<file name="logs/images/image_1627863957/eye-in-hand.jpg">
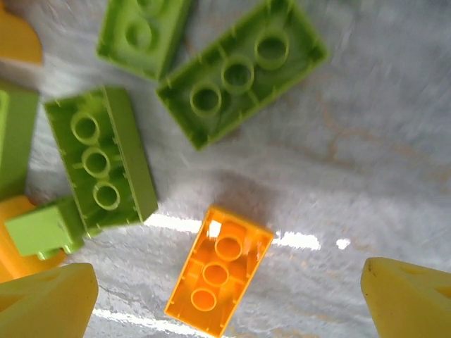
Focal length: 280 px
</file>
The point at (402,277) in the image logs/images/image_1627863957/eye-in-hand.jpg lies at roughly 75 mm from the camera.
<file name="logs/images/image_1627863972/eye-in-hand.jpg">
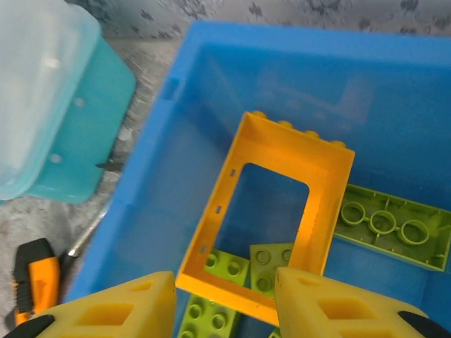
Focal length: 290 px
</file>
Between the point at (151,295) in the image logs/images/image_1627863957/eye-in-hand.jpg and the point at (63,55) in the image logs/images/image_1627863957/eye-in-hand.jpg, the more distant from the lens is the point at (151,295) in the image logs/images/image_1627863957/eye-in-hand.jpg.
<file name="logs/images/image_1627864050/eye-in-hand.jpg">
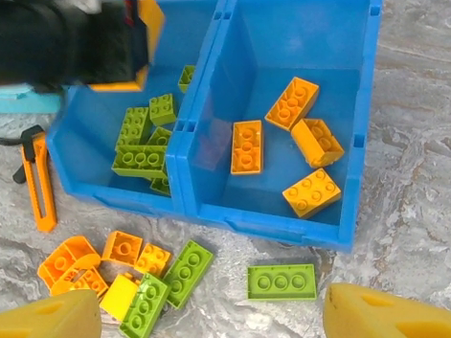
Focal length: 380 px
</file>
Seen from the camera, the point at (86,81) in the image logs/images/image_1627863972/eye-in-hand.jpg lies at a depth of 222 mm.
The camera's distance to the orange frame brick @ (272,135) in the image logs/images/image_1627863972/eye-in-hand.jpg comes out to 168 mm.
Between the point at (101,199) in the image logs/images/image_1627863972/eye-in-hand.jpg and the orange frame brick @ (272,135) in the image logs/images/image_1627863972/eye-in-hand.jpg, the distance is 172 mm.
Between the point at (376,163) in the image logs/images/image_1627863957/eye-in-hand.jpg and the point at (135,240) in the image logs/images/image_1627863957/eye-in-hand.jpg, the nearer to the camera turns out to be the point at (376,163) in the image logs/images/image_1627863957/eye-in-hand.jpg.
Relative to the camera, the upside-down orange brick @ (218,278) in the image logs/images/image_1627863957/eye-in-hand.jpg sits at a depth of 135 mm.
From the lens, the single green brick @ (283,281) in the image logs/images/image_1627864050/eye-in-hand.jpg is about 357 mm away.
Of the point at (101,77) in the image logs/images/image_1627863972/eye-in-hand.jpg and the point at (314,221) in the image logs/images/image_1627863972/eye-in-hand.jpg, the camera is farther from the point at (101,77) in the image logs/images/image_1627863972/eye-in-hand.jpg.
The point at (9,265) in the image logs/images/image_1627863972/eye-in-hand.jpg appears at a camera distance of 269 mm.
